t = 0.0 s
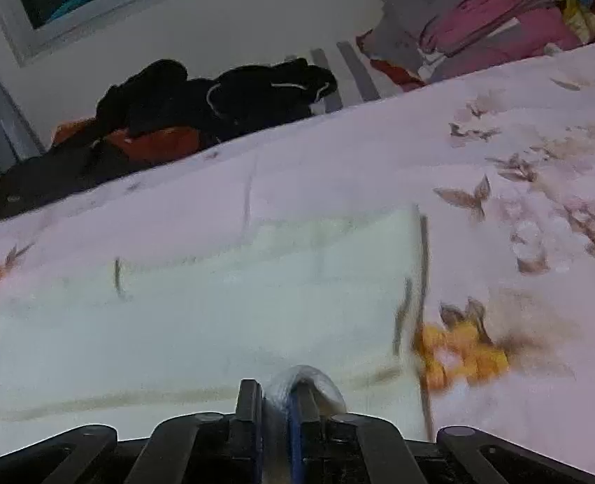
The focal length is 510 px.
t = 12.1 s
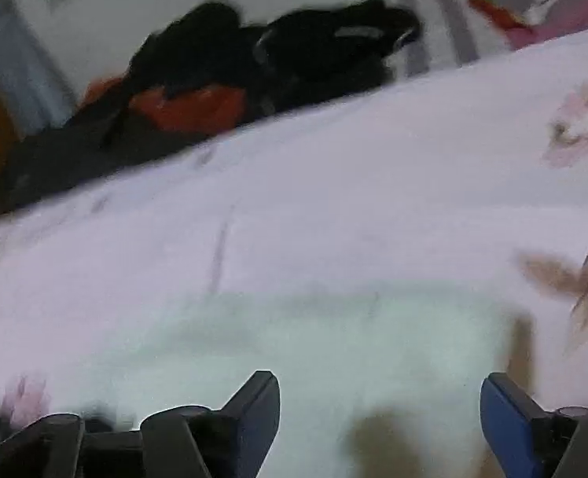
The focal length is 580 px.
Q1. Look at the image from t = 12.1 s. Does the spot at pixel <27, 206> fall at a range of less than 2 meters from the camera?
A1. Yes.

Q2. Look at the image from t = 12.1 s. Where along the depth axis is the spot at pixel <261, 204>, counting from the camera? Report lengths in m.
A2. 0.39 meters.

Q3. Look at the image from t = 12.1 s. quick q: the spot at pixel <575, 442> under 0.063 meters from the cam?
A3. No.

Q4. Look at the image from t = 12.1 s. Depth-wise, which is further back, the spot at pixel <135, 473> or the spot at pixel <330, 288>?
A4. The spot at pixel <330, 288>.

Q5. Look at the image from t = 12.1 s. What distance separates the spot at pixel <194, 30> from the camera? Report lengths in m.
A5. 1.42 meters.

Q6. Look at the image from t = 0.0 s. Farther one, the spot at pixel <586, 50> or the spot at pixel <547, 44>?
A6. The spot at pixel <547, 44>.

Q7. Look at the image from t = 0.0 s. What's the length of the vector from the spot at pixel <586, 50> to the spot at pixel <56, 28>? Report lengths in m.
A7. 1.95 meters.

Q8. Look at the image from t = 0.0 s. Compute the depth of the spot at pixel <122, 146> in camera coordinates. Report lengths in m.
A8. 1.32 meters.

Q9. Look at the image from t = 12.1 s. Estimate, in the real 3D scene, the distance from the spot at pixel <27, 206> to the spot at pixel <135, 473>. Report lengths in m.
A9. 1.17 meters.

